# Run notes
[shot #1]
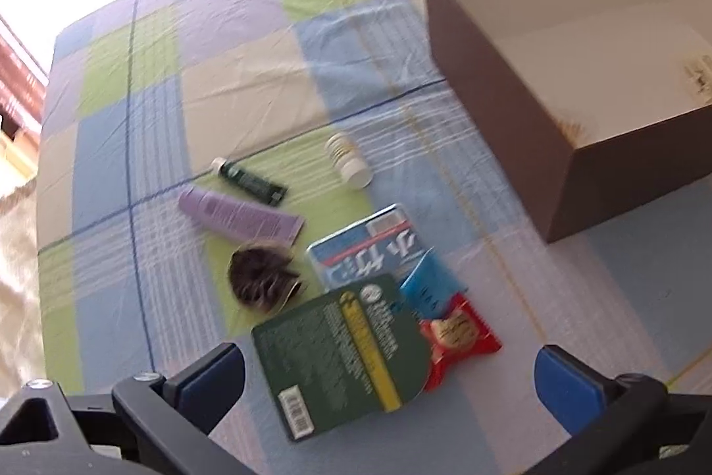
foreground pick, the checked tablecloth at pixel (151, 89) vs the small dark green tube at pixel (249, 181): the small dark green tube
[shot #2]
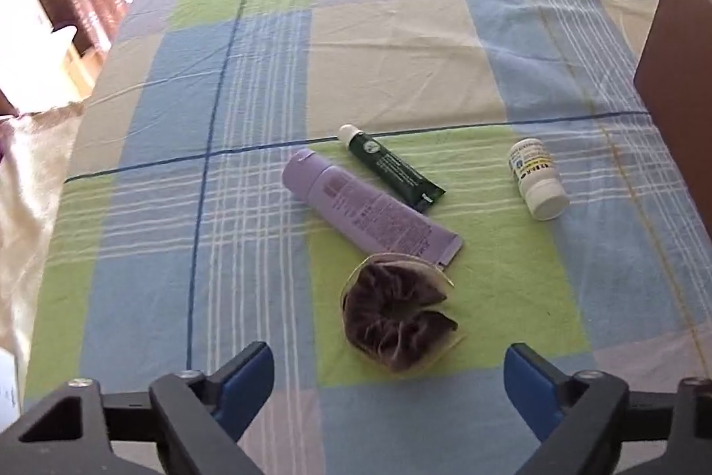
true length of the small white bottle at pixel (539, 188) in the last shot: 54 mm
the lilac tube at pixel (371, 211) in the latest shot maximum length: 112 mm
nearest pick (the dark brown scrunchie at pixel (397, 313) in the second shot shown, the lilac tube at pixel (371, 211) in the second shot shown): the dark brown scrunchie
